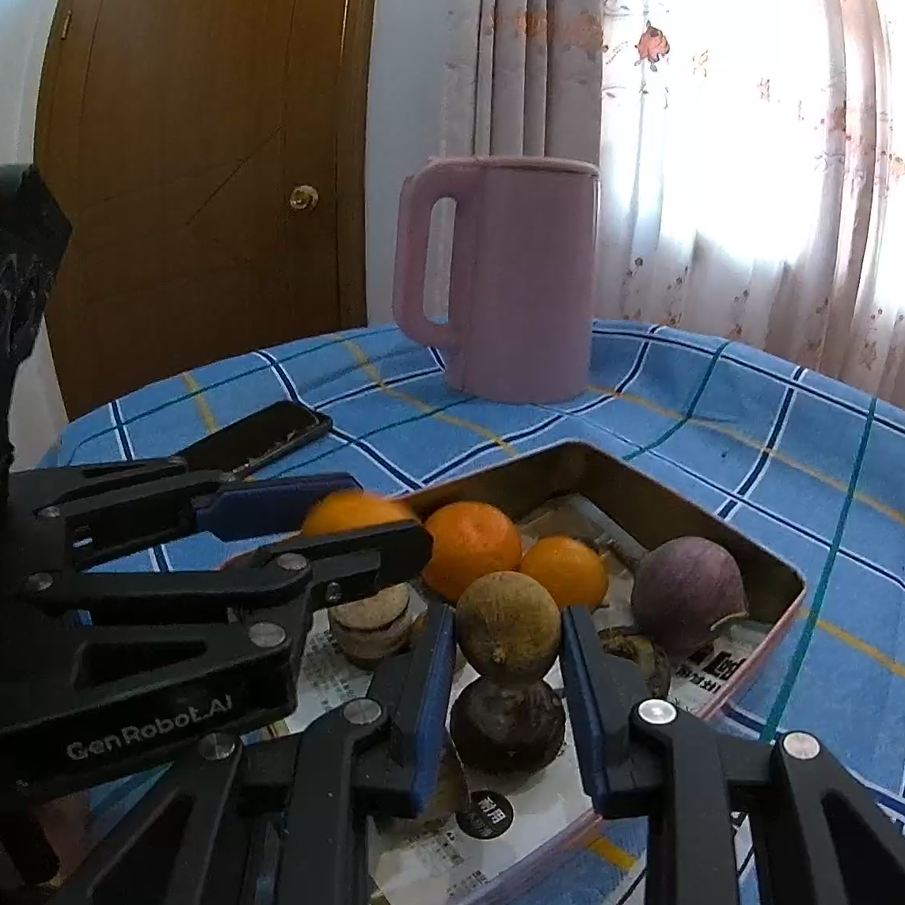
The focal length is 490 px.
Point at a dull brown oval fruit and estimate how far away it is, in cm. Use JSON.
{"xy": [507, 617], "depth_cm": 10.9}
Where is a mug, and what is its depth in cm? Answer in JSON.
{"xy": [512, 339], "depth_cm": 39.2}
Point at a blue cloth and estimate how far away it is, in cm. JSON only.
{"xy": [899, 524], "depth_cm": 27.2}
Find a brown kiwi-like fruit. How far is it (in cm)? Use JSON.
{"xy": [622, 642], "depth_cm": 17.2}
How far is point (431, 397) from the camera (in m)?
0.413
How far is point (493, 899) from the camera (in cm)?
8.7
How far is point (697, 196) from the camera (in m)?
0.919
